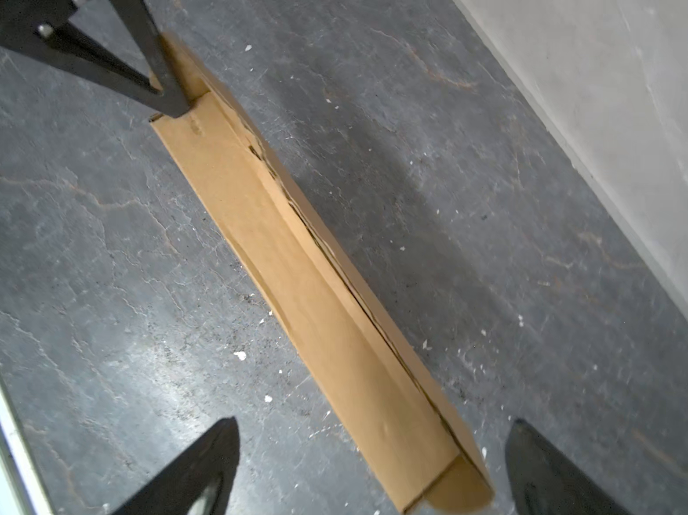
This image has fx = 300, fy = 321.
Query: What three-part shift, in the hand's frame, reaches the cardboard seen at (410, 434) (inches)?
Result: right by 0.9 inches / down by 2.7 inches / forward by 1.9 inches
